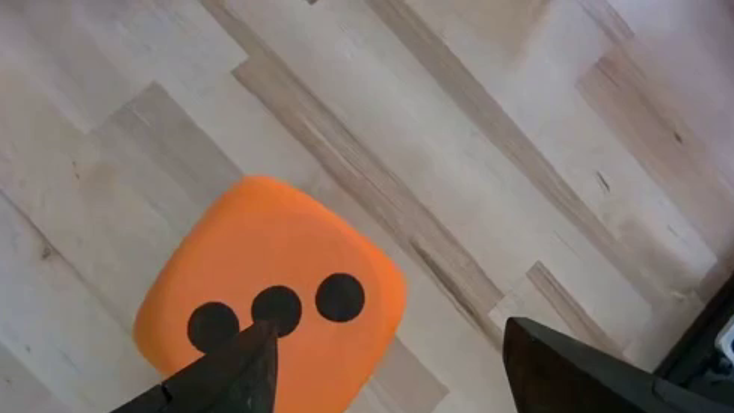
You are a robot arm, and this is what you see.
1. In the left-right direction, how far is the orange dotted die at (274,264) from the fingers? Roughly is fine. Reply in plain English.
Approximately 4 centimeters left.
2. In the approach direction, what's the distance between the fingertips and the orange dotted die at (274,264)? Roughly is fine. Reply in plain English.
6 centimeters or so.
